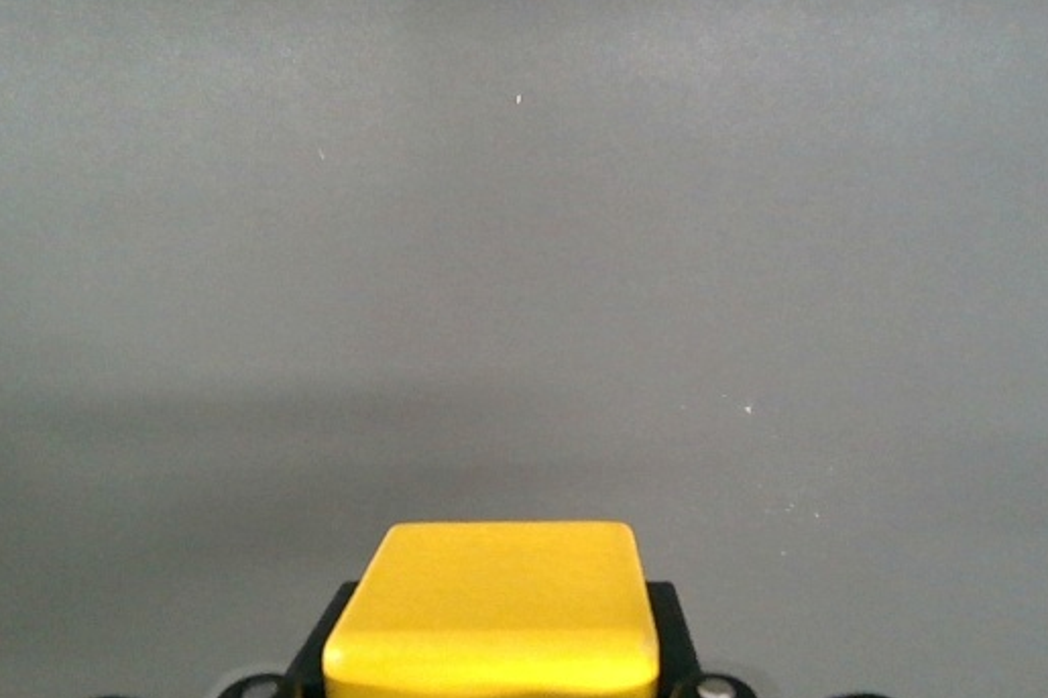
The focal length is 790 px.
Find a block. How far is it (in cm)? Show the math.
Position in the image: (491, 646)
Edge pixels: (324, 680), (658, 680)
Size in the image = 658 − 324 = 334 px
Actual size ≈ 4.8 cm
Distance = focal length × actual size / size in the image = 790 × 4.8 / 334 = 11.4 cm
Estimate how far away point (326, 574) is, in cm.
53.1
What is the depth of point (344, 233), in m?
0.476
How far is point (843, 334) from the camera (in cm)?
48.0
